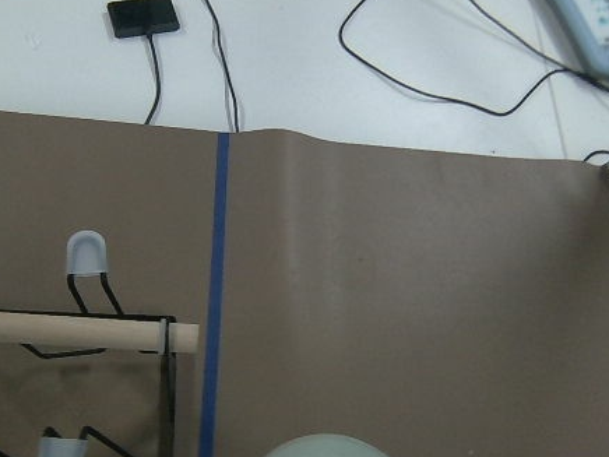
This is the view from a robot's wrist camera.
**Camera distance of the spot at (20, 411) (cm)? Reply in plain English.**
43.2 cm.

**what depth is the spot at (291, 452) at
In cm, please. Reply in plain English.**
Maybe 16.0 cm.

**Camera-to-spot at (81, 157) range (cm)? Reply in plain English.**
Its depth is about 53.7 cm.

**Which has the larger distance to the camera, the spot at (457, 355) or the spot at (53, 456)? Reply in plain English.**
The spot at (457, 355).

**Give the depth of the spot at (601, 59) relative to the camera. In cm, please. Reply in plain English.**
81.9 cm, roughly.

**How far from the camera would you say the spot at (604, 48) is (cm)? Reply in plain English.**
I'd estimate 82.9 cm.

